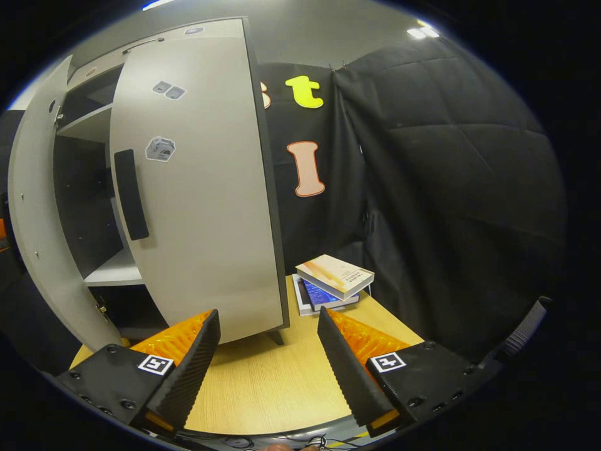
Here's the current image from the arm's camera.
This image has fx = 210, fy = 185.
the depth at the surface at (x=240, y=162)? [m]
It's roughly 0.292 meters from the lens.

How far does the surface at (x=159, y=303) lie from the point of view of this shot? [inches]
Roughly 10.5 inches from the viewpoint.

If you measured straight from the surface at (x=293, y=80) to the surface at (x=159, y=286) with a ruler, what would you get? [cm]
Estimated: 115.6 centimeters.

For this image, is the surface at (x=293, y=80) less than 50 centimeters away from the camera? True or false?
False

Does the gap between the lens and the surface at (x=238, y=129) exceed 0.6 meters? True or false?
False

